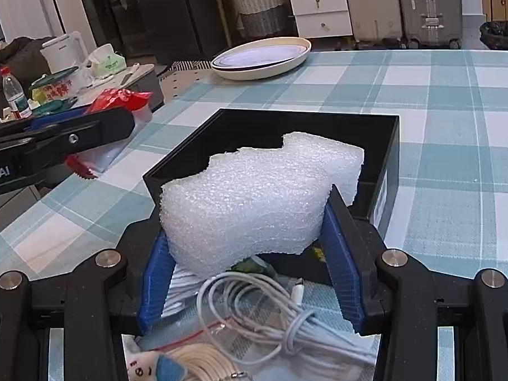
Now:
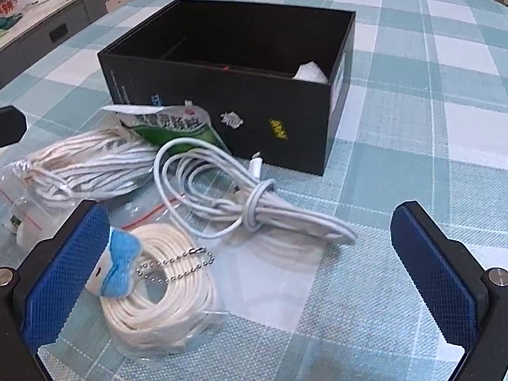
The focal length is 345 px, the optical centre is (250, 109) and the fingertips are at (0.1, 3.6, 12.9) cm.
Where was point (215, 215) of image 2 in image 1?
[258, 339]
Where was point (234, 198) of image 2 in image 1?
[278, 320]
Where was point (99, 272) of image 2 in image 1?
out of view
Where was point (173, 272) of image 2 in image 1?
out of view
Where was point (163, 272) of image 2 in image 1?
out of view
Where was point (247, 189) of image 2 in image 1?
[288, 318]
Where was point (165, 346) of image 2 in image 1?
out of view
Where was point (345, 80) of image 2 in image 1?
[392, 183]
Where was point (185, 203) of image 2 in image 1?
[230, 327]
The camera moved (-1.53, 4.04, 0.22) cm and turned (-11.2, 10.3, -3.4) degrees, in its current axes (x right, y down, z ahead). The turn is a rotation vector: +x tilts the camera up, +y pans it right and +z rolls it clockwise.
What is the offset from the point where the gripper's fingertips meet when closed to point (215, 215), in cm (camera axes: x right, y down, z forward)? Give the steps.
In image 1: (258, 339)
Lens distortion: too large to triangulate
Depth ≈ 19.7 cm
Right of the camera ≈ -2.1 cm
Down from the camera ≈ 6.3 cm
From the fingertips = (right, down, depth) - fingertips = (-2.1, 6.3, 19.7) - (0.1, 3.6, 12.9) = (-2.2, 2.7, 6.8) cm
Is that point where the fingertips would close? no
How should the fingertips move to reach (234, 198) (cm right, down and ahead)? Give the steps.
In image 1: (278, 320)
Lens distortion: too large to triangulate
Depth ≈ 21.8 cm
Right of the camera ≈ -1.0 cm
Down from the camera ≈ 5.8 cm
From the fingertips = (right, down, depth) - fingertips = (-1.0, 5.8, 21.8) - (0.1, 3.6, 12.9) = (-1.1, 2.2, 8.9) cm
Is that point where the fingertips would close? no
